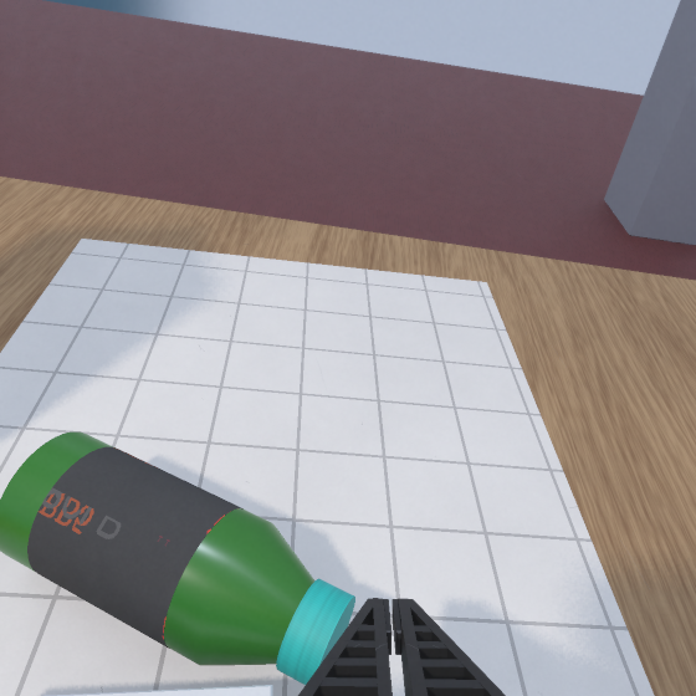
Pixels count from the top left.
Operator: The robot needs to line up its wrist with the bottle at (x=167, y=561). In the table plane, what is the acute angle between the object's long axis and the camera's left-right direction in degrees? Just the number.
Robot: 25
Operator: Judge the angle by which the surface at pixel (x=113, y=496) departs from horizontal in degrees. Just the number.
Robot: 11
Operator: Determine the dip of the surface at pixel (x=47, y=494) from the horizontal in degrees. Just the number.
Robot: 31
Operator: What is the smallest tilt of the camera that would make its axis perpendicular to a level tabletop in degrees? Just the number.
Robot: 55
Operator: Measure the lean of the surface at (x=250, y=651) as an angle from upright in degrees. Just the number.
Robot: 6
